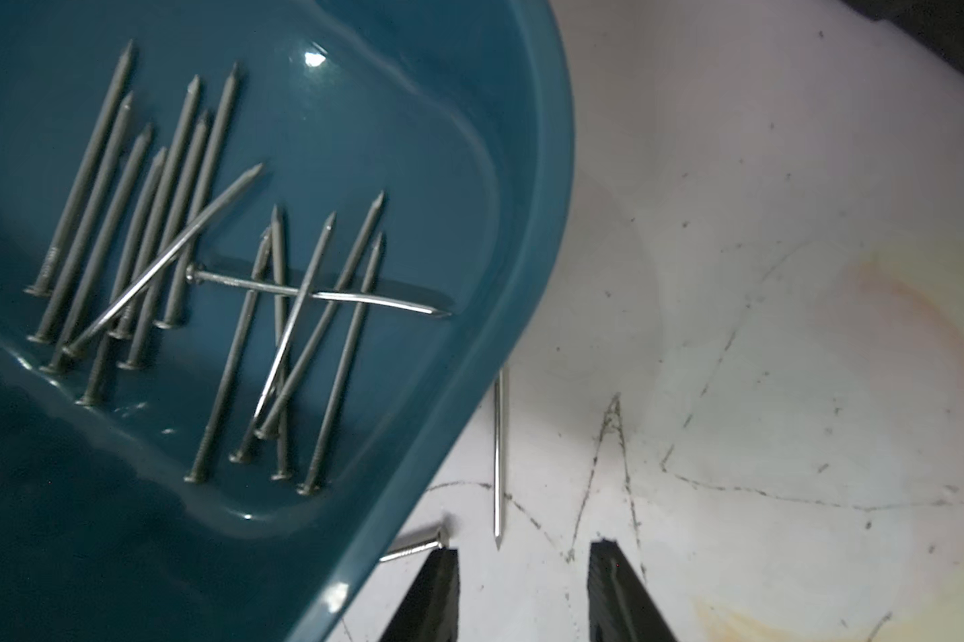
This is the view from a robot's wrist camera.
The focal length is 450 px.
To line the gripper up with the nail at <38, 289>, it should move 0.14 m left and 0.03 m up.
The nail at <38, 289> lies ahead of the gripper tips, along the gripper axis, by 0.06 m.
